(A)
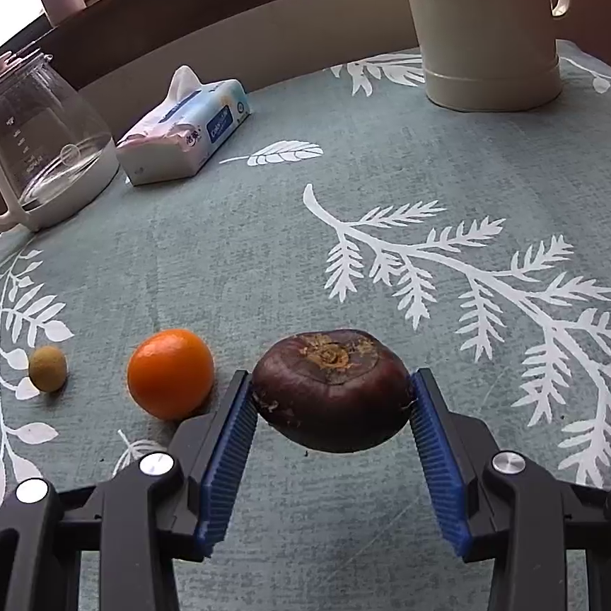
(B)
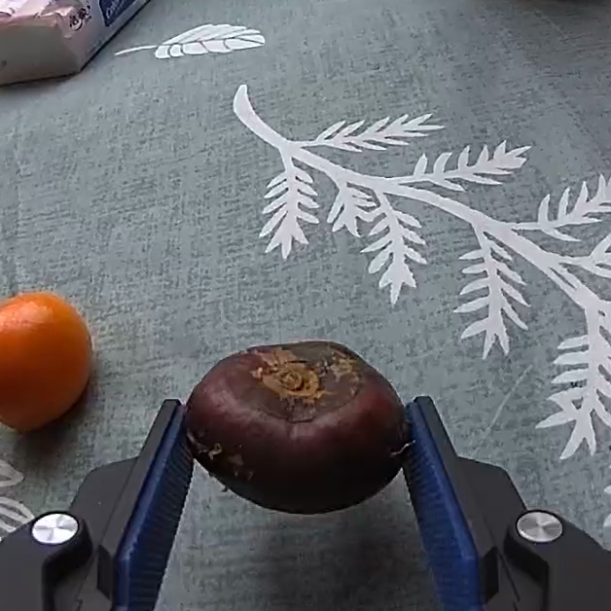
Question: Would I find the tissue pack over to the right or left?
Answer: Left

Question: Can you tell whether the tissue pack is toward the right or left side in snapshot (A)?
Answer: Left

